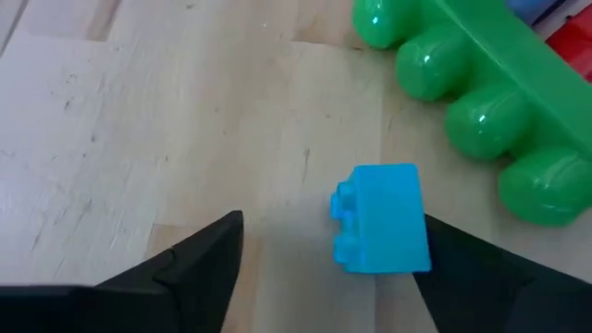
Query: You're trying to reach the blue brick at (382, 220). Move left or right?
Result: right
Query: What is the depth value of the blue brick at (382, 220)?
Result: ~3 in
